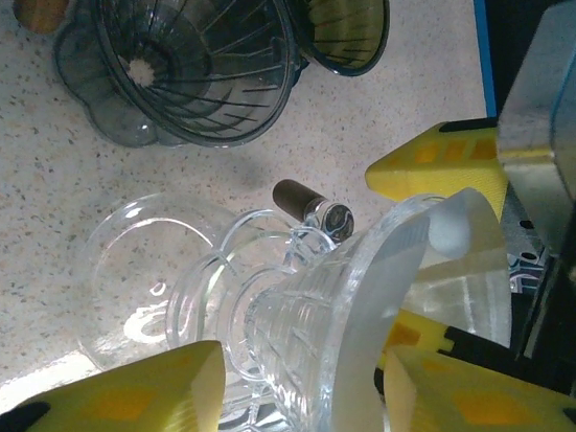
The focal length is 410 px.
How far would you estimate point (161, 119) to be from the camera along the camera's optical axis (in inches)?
6.81

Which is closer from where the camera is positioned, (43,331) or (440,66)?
(43,331)

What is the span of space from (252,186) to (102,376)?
0.793ft

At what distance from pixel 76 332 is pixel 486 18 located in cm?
69.0

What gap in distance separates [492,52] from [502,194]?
0.601 meters

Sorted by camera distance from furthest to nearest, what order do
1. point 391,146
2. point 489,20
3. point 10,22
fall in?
point 489,20
point 391,146
point 10,22

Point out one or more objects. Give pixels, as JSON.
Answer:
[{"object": "clear dripper", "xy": [289, 331]}]

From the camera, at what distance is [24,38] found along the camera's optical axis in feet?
0.686

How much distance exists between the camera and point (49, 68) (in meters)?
0.217

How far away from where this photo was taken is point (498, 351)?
0.104 m

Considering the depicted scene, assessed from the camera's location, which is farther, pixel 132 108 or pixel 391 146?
pixel 391 146

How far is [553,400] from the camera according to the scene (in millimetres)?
64

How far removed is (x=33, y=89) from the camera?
212mm

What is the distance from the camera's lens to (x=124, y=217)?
0.245m

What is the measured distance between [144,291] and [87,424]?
20.4 cm

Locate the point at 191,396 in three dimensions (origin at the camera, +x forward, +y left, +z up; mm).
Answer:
(70, 17, -31)

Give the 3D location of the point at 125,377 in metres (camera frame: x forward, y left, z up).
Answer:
(0.073, 0.029, -0.029)

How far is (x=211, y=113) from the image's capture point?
223mm
